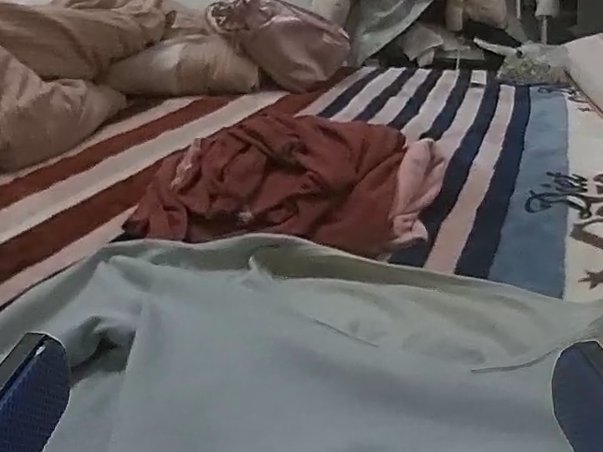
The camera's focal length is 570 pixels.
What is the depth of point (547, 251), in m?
0.510
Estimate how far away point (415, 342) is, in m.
0.383
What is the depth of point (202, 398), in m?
0.316
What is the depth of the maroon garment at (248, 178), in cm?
62.2
